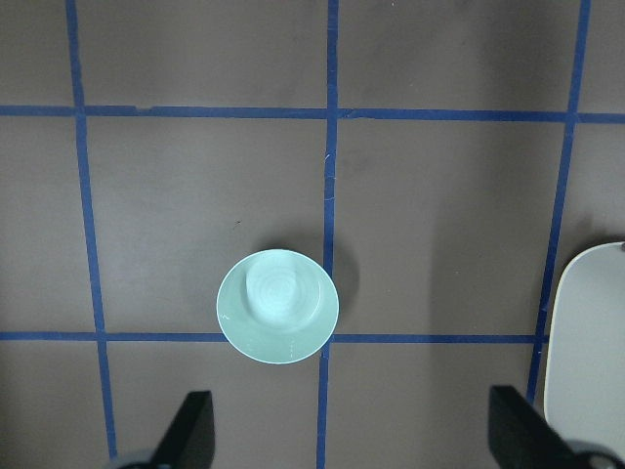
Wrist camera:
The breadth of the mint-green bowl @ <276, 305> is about 12.0 centimetres.
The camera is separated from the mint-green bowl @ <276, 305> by 48.4 centimetres.
